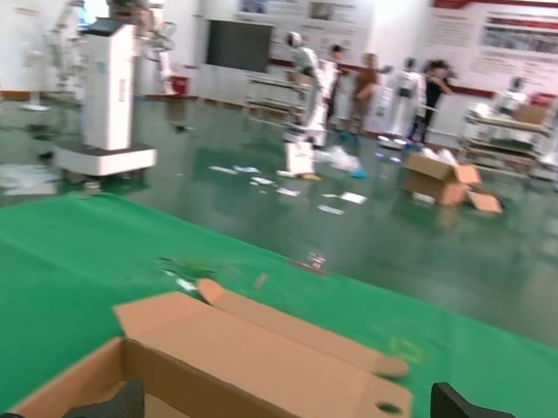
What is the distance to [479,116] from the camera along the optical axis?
5.08m

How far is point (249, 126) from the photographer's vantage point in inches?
231.56

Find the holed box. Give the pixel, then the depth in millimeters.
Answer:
(262, 365), 418 millimeters

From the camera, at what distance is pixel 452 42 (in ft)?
17.79

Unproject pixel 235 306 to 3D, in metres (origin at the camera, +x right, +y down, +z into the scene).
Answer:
(-0.062, 0.140, 0.568)

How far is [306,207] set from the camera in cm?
328.0

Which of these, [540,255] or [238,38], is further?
[238,38]

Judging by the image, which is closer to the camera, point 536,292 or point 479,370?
point 479,370

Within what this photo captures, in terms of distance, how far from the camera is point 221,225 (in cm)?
270.7

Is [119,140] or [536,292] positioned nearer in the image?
[536,292]

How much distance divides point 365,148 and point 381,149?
21.0cm

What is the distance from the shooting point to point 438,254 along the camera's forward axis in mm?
2816

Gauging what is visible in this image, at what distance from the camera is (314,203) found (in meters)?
3.38

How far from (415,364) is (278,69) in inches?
233.86

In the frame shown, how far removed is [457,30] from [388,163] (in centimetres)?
210.9

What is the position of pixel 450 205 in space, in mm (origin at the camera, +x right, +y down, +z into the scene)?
(1645, -33, 3908)

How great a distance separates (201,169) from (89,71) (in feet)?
4.36

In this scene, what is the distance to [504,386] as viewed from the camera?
0.50 meters
